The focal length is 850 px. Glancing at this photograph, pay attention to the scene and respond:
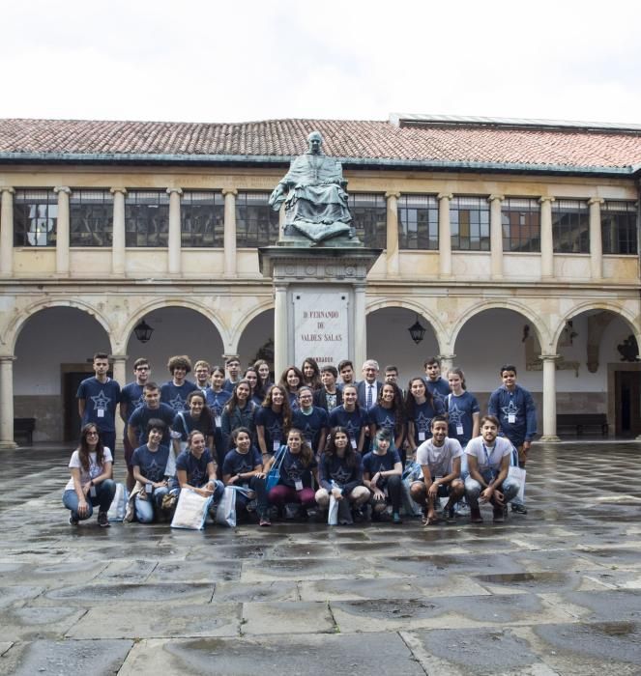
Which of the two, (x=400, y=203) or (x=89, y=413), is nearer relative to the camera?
(x=89, y=413)

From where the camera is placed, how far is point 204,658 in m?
3.71

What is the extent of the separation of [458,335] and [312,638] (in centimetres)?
2247

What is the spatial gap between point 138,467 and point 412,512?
2555 mm

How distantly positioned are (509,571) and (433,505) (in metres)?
2.18

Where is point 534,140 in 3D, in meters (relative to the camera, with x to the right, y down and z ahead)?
(7.01, -6.49, 28.02)

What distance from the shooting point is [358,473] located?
767cm

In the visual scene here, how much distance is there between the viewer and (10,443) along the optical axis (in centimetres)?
2203

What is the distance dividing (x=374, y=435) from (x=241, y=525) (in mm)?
1568

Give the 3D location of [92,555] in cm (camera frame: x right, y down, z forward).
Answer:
(-162, 155, 606)

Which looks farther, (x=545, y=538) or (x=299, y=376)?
(x=299, y=376)

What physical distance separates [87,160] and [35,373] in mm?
6585

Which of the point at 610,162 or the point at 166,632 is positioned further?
the point at 610,162

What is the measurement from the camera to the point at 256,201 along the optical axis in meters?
23.4

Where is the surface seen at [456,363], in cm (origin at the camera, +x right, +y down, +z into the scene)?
(410, 77, 2570)

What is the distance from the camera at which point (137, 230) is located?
23219 mm

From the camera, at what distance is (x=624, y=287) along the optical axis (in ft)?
79.2

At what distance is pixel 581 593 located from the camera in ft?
15.6

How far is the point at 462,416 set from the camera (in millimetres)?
8500

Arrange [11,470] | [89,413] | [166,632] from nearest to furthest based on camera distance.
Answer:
[166,632] < [89,413] < [11,470]

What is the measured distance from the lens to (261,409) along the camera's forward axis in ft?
26.3

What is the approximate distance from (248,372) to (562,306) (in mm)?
17294

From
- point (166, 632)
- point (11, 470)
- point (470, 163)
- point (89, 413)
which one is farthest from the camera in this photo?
point (470, 163)
